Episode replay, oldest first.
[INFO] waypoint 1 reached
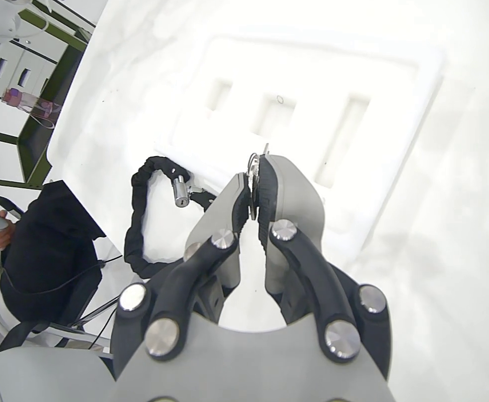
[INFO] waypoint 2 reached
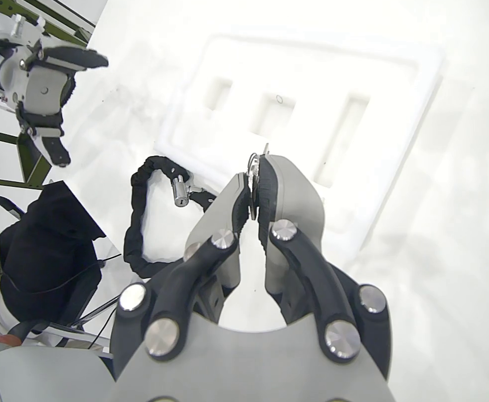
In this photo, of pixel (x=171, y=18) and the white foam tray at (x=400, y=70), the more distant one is pixel (x=171, y=18).
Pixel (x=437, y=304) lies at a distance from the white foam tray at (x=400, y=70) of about 0.22 m.
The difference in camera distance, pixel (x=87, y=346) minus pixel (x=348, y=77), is 0.60 m.
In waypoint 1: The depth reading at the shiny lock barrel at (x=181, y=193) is 0.32 m.
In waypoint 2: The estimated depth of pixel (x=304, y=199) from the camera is 0.10 m.
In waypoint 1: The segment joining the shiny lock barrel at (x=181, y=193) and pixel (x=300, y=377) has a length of 0.29 m.
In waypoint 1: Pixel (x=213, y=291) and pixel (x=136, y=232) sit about 0.37 m from each other.
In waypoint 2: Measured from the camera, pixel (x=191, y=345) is 0.06 m away.
